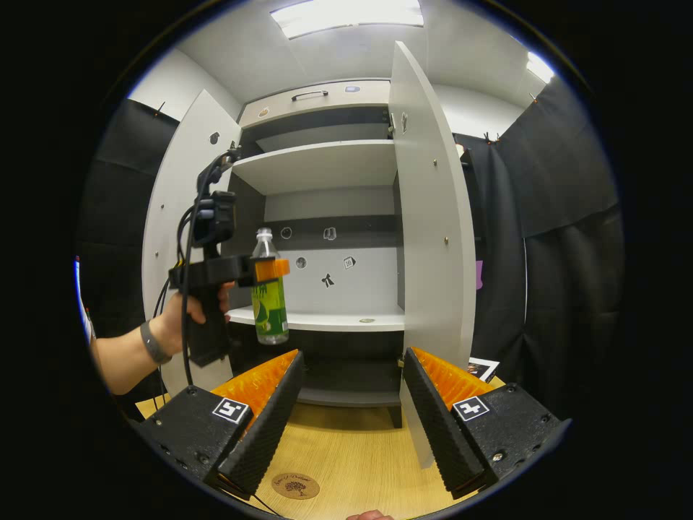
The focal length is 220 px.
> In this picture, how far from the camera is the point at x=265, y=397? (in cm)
Roughly 8.0 centimeters.
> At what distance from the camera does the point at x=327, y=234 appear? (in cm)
The depth is 77.1 centimeters.
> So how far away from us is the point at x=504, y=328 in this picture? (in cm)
It's roughly 82.2 centimeters from the lens.
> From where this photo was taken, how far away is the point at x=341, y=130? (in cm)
57.9 centimeters.
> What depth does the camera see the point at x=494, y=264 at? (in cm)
84.9 centimeters, roughly.
